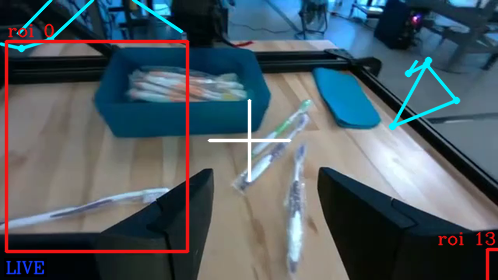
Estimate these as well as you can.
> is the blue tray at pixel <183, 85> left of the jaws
yes
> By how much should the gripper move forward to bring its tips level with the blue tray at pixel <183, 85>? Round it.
around 34 centimeters
